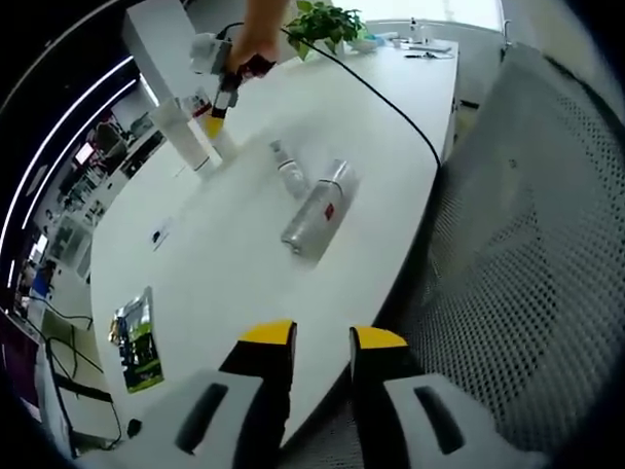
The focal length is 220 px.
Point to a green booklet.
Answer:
(136, 338)

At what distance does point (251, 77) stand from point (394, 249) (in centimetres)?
38.6

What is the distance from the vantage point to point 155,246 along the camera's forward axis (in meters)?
0.330

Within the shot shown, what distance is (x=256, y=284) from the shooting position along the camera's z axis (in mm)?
221

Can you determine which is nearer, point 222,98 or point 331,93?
point 222,98

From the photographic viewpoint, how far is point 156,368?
0.187 metres

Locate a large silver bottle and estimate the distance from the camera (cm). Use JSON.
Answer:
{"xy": [316, 217], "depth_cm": 21.5}

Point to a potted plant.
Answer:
(326, 22)

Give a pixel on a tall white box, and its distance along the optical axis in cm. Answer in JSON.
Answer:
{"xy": [184, 135], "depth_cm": 31.6}

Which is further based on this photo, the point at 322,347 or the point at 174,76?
the point at 174,76

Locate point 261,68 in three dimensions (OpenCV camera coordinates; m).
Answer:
(-0.093, -0.297, 0.298)

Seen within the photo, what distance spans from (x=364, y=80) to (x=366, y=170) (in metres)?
0.417

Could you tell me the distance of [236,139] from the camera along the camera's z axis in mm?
466

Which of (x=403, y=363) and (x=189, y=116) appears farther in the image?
(x=189, y=116)

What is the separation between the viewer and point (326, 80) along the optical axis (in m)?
0.566

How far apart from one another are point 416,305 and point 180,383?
26.8 cm

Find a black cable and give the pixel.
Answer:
(393, 106)

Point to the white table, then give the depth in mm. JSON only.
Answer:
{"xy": [228, 281], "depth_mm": 234}

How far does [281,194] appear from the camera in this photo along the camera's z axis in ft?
0.948

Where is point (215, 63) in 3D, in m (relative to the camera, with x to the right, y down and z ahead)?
(-0.157, -0.272, 0.240)

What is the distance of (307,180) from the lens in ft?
0.949

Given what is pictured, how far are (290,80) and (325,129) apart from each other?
21.37 inches

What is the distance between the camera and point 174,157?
1.959ft
